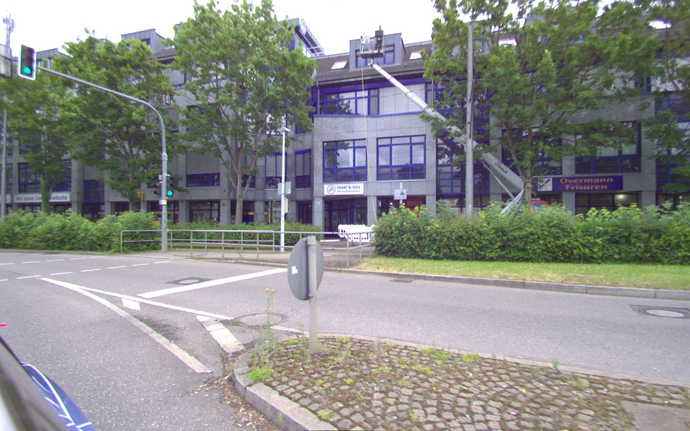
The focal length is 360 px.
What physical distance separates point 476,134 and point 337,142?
9635 millimetres

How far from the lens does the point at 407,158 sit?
28071 mm

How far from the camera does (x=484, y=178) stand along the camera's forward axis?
71.8 feet

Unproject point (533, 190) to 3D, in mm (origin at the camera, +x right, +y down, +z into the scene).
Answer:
(9220, -1096, 17077)

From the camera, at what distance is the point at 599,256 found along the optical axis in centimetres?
1046

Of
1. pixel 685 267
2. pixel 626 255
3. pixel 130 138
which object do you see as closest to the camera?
pixel 685 267

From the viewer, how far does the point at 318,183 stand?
24.4 m

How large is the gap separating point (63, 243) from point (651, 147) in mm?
29824

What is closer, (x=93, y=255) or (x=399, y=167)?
(x=93, y=255)

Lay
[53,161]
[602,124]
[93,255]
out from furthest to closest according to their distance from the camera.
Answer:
1. [53,161]
2. [602,124]
3. [93,255]

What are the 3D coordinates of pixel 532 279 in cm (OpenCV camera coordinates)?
(382, 127, 709)

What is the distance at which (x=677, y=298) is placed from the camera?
596cm

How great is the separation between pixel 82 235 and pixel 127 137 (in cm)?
858

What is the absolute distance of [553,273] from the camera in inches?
294

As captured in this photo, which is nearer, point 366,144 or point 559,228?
point 559,228

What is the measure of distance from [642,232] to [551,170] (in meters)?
11.1

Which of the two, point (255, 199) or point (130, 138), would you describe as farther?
point (255, 199)

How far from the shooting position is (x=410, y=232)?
12.1 m

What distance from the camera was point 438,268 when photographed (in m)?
9.00

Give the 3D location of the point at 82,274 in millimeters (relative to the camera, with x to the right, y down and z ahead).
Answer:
(-6610, 1505, 9222)

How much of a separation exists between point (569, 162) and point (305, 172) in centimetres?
1752

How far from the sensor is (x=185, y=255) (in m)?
13.8

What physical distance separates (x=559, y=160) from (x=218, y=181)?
21.9 m
